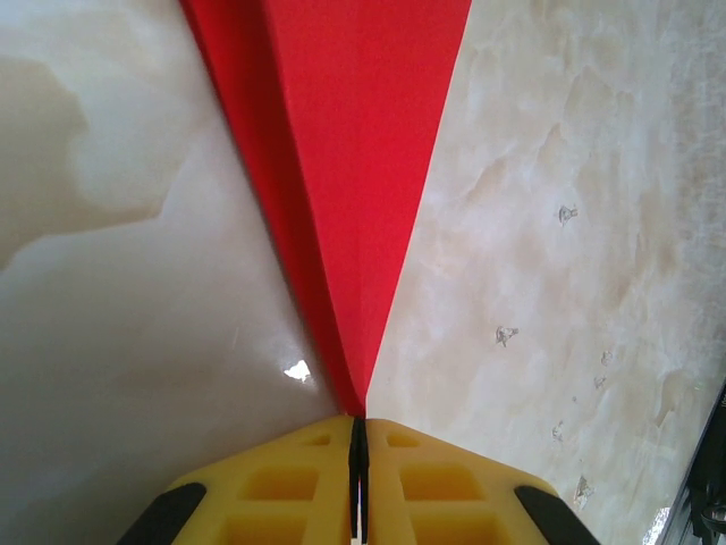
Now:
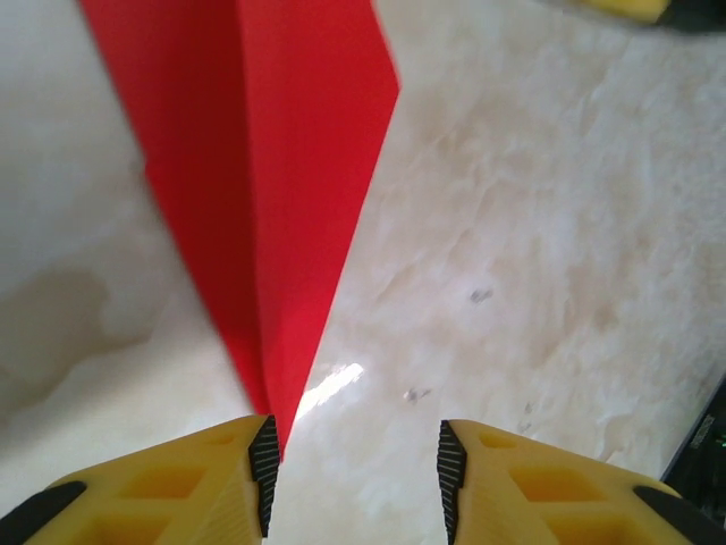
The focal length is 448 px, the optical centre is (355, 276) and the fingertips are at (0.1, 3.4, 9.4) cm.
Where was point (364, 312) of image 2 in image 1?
[452, 215]
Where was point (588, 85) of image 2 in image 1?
out of view
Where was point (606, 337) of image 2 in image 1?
[667, 281]
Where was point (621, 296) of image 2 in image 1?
[679, 236]
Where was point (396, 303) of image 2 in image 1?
[485, 207]
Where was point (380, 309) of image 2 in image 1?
[469, 212]
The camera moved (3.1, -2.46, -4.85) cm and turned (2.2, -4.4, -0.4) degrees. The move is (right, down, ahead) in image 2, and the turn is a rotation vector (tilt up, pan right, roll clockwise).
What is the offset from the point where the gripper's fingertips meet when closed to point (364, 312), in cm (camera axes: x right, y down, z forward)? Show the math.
In image 1: (452, 215)
Lens distortion: small
With the camera's turn undone = (452, 215) rotated by (-2.2, 4.4, 0.4) degrees = (489, 232)
Shift in x = 489 - 364 = 125 px
Pixels from centre = 489 - 355 = 134 px
Depth = (focal length · move right - pixels from centre · move ahead) / shift = (448 · 3.1 - 134 · (-4.85)) / 125 = (1388.8 - (-649.9)) / 125 = 2038.7 / 125 = 16.3 cm
Right of the camera = (x - centre x) · depth / focal length = (364 - 355) · 16.3 / 448 = 0.3 cm
Down from the camera = (y - centre y) · depth / focal length = (312 - 276) · 16.3 / 448 = 1.3 cm
Offset = (right, down, depth) - fingertips = (0.3, 1.3, 16.3) - (0.1, 3.4, 9.4) = (0.2, -2.1, 6.9) cm
Would the fingertips close on that exact spot? no
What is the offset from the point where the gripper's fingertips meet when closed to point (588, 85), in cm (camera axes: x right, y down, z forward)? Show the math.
In image 1: out of view, so can't triangulate
Depth ≈ 25.0 cm
Right of the camera ≈ 13.2 cm
Down from the camera ≈ -10.8 cm
Offset = (right, down, depth) - fingertips = (13.2, -10.8, 25.0) - (0.1, 3.4, 9.4) = (13.1, -14.2, 15.6) cm
Would the fingertips close on that exact spot? no
